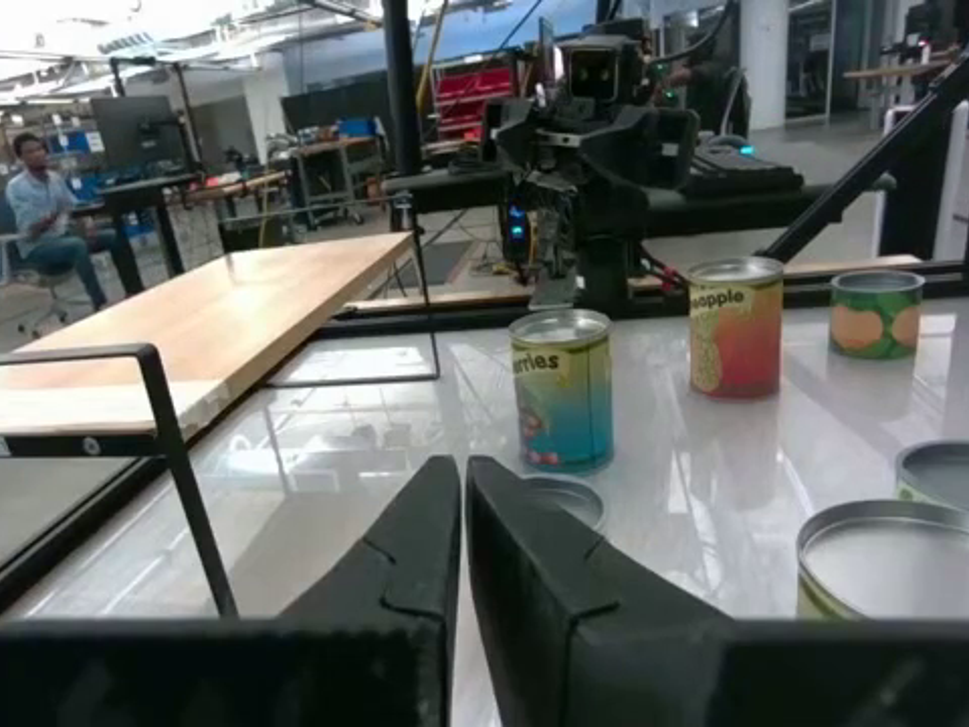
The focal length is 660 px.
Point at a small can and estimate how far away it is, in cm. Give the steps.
Location: (560, 336)
Edges: (515, 393), (610, 387)
Apparent size = √((610 - 515)² + (393 - 387)²) = 95 px
Physical size ≈ 6.2 cm
Distance = focal length · physical size / apparent size = 660 · 6.2 / 95 = 43.1 cm
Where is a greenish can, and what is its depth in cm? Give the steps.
Location: (873, 293)
Edges: (877, 271), (877, 358)
Apparent size = 358 - 271 = 87 px
Physical size ≈ 7.4 cm
Distance = focal length · physical size / apparent size = 660 · 7.4 / 87 = 56.1 cm
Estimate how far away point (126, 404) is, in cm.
28.0
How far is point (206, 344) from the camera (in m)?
0.354
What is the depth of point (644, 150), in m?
0.509
